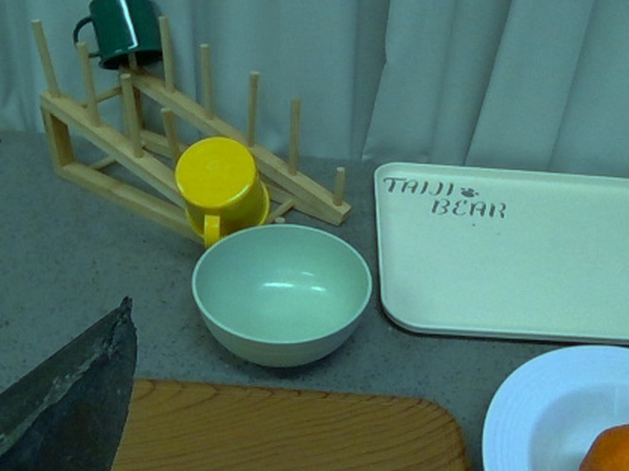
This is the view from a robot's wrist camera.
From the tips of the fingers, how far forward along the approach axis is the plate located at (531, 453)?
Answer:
7.1 inches.
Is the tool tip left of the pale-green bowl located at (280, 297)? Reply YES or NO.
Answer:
NO.
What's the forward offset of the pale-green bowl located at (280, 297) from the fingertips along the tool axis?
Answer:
13.2 inches.
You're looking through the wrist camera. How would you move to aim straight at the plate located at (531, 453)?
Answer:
4.9 inches right / 10.1 inches down.
